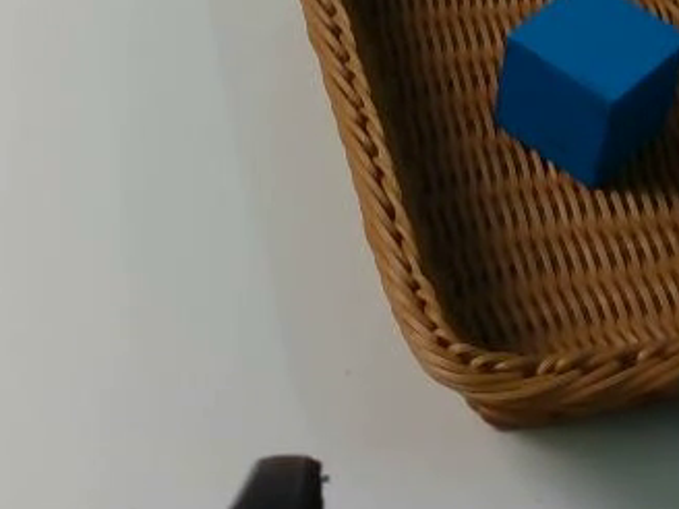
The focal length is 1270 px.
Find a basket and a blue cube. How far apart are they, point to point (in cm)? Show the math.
Basket: pixel (334, 56), depth ≈ 46.4 cm
Blue cube: pixel (591, 77), depth ≈ 46.4 cm
Offset across the image ≈ 9.4 cm
Depth offset = 46.4 − 46.4 = 0.0 cm
Total distance = √(offset across the image² + depth offset²) = √(9.4² + 0.0²) = 9.4 cm
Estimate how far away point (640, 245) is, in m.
0.484
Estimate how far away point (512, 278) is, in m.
0.476
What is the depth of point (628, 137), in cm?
49.0
